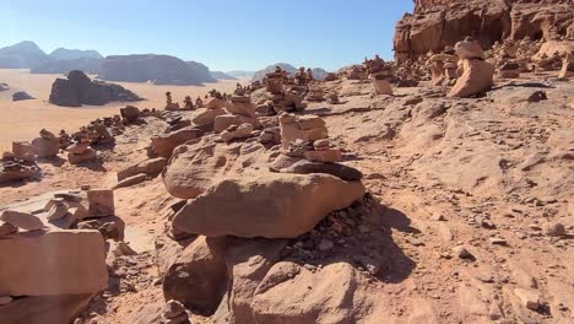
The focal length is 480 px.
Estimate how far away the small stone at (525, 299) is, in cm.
395.2
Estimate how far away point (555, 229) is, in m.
4.96
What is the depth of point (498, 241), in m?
4.88
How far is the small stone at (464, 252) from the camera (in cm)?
468.0
